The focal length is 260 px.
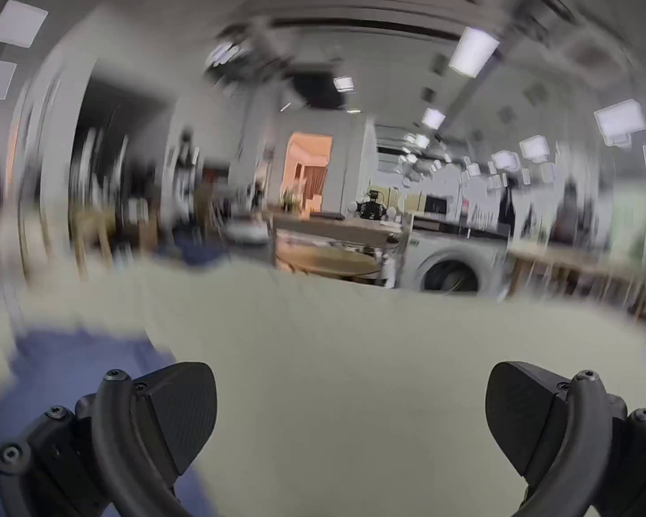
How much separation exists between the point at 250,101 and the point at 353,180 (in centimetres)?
329.2

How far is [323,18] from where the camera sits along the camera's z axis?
277.3cm

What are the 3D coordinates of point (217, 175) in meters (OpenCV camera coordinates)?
(-2.292, -1.744, 5.029)

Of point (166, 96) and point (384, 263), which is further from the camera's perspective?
point (166, 96)

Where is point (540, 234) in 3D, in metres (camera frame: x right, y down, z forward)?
(5.463, -0.510, 4.842)

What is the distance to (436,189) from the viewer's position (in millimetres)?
7072

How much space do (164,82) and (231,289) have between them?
4.847 meters

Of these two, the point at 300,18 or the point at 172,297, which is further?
the point at 300,18

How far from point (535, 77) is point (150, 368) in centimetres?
808.9

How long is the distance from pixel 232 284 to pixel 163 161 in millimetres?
4562

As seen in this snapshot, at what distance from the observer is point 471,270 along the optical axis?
126.6 cm

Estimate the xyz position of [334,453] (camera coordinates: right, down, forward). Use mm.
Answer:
(8, 235, 250)

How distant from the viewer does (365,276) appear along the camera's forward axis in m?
1.582

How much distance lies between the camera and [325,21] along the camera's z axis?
2.801m

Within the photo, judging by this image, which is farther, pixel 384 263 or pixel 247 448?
pixel 384 263

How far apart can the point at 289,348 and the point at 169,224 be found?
347.2 cm

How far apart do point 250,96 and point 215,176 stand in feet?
7.697

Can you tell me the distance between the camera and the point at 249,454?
239 millimetres

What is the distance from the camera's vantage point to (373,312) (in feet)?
2.249

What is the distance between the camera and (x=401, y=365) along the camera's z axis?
0.438 metres

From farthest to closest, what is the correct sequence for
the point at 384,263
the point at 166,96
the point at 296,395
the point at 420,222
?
the point at 166,96 → the point at 384,263 → the point at 420,222 → the point at 296,395

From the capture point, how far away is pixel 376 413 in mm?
320

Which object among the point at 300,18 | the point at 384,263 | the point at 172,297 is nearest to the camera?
the point at 172,297
